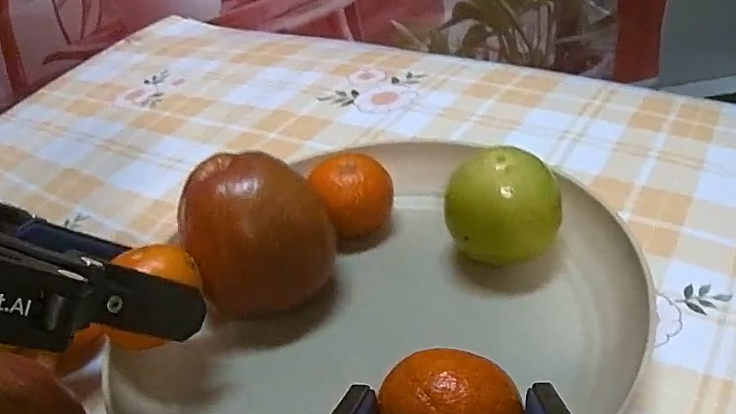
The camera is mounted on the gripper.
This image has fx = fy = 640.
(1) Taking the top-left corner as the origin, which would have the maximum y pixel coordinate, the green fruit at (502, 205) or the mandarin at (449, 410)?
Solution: the mandarin
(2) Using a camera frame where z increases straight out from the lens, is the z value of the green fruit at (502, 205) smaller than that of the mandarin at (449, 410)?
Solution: no
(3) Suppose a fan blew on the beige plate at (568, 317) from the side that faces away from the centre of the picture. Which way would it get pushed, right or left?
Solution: left
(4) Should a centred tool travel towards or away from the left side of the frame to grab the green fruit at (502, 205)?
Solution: away from
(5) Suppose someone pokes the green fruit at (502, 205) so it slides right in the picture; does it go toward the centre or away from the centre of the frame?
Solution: away from the centre
